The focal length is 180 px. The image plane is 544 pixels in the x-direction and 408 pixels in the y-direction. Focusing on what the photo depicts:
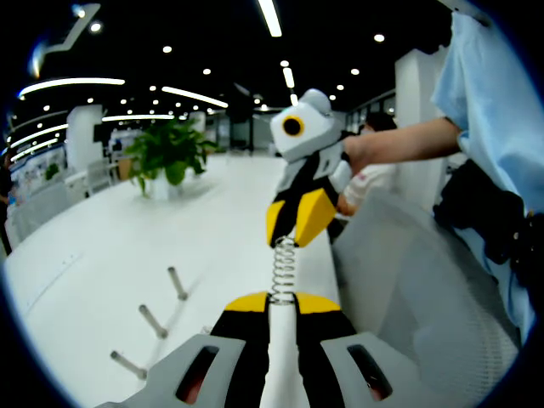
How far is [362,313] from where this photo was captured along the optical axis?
0.20 m

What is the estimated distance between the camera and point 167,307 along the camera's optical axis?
196 millimetres

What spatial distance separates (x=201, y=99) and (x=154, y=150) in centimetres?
545.6

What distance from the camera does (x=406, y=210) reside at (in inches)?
9.03

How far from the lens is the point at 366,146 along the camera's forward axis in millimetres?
261

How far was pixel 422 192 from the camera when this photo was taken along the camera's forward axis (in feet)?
4.30

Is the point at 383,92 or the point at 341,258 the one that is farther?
the point at 383,92

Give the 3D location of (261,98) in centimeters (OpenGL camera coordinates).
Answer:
(-50.6, 346.3, -492.2)

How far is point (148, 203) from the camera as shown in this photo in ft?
1.78

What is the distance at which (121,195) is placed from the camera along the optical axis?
61.8 cm

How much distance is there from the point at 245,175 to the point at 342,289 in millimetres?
806

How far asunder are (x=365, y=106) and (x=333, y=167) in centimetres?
561.7

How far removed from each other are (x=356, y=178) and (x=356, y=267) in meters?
0.79

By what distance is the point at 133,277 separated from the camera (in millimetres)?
230

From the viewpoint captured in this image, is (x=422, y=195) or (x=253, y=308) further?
(x=422, y=195)

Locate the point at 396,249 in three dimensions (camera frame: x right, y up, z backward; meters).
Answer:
(0.174, -0.060, -0.219)

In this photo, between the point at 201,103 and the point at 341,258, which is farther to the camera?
the point at 201,103
